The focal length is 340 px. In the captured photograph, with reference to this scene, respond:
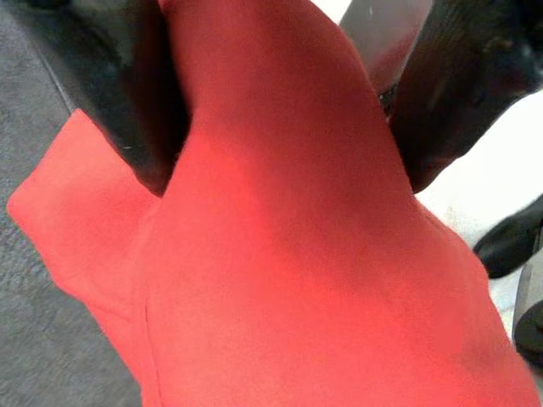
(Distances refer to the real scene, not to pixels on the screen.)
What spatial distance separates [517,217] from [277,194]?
0.653 metres

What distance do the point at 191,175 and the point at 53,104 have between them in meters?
0.177

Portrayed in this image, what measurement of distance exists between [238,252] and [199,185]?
0.59 inches

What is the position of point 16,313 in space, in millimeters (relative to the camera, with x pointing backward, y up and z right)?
(-163, -54, -125)

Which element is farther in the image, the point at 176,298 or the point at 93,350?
the point at 93,350

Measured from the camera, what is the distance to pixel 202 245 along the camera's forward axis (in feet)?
0.215

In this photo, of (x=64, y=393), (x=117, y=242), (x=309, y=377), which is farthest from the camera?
(x=64, y=393)

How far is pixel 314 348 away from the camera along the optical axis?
0.061 meters

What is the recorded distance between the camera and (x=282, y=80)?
0.215 ft

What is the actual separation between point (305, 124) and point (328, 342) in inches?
1.62

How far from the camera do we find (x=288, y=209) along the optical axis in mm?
62

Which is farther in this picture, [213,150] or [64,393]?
[64,393]

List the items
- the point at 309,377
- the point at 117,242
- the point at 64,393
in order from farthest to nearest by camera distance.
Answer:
the point at 64,393, the point at 117,242, the point at 309,377

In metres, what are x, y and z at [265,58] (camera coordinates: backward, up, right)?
(-0.065, 0.028, -0.002)

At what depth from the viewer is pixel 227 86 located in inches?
2.52

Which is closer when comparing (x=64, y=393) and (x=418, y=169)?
(x=418, y=169)

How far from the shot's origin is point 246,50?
0.212 ft

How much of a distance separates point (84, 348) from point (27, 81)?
15.0 centimetres

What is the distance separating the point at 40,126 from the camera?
185 millimetres

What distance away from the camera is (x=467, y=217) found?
0.574m

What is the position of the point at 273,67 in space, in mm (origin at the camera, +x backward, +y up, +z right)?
(-65, 26, 0)

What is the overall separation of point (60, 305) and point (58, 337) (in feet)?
0.052

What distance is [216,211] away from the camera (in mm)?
64
